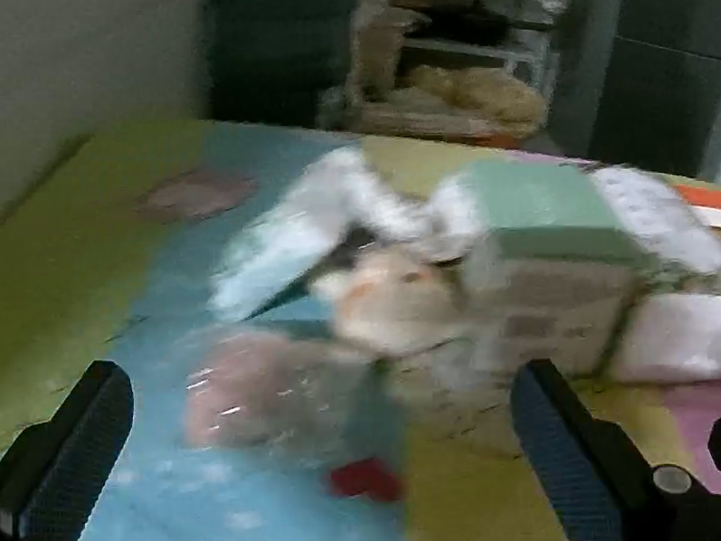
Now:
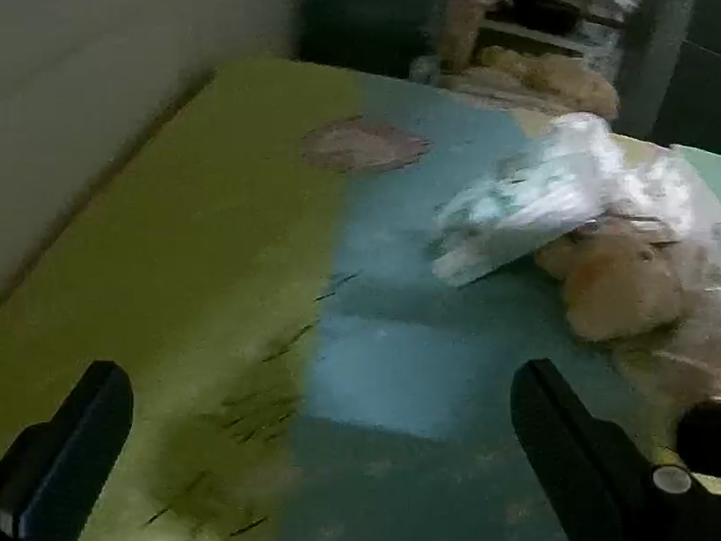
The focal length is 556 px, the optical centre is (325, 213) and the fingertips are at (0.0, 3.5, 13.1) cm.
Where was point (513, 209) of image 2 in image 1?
[260, 249]
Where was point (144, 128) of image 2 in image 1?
[14, 200]
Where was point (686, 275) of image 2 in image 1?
[471, 291]
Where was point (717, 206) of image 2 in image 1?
[488, 219]
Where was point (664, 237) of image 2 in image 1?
[441, 256]
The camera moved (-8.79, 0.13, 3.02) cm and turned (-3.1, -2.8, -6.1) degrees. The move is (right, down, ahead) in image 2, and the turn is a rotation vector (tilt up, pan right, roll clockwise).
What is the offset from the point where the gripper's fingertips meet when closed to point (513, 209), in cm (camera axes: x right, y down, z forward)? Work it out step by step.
In image 1: (260, 249)
Lens distortion: small
Corrected for the turn = (260, 249) rotated by (3.1, 2.8, 6.1) degrees = (286, 213)
Disparity in x = 286 - 513 = -227 px
Pixels from centre = 286 - 325 = -39 px
Depth = (focal length · move right - pixels from centre · move ahead) / disparity = (556 · (-8.79) - (-39) · 3.02) / (-227) = (-4887.24 - (-117.78)) / (-227) = -4769.46 / (-227) = 21.0 cm
Right of the camera ≈ 7.4 cm
Down from the camera ≈ -0.2 cm
From the fingertips = (right, down, depth) - fingertips = (7.4, -0.2, 21.0) - (0.0, 3.5, 13.1) = (7.4, -3.7, 7.9) cm
Would closing now pinch that exact spot? no
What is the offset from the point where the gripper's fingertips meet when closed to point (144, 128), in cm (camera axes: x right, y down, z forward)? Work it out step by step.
In image 1: (14, 200)
Lens distortion: too large to triangulate
Depth ≈ 32.7 cm
Right of the camera ≈ -11.2 cm
Down from the camera ≈ -5.3 cm
From the fingertips = (right, down, depth) - fingertips = (-11.2, -5.3, 32.7) - (0.0, 3.5, 13.1) = (-11.2, -8.8, 19.6) cm
Would closing now pinch that exact spot? no
